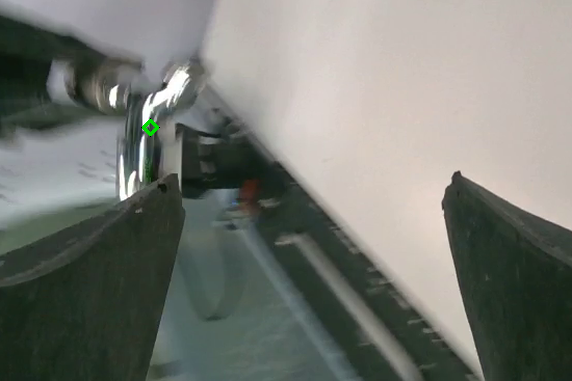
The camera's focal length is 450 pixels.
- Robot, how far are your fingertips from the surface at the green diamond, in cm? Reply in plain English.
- Approximately 10.1 centimeters.
